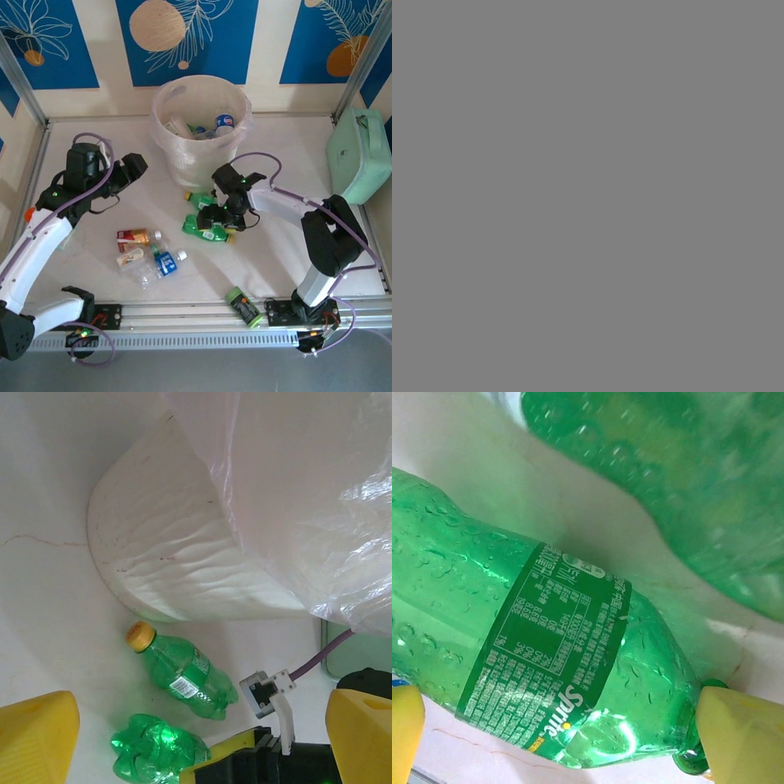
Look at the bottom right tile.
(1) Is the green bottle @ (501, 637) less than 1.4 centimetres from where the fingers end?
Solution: nope
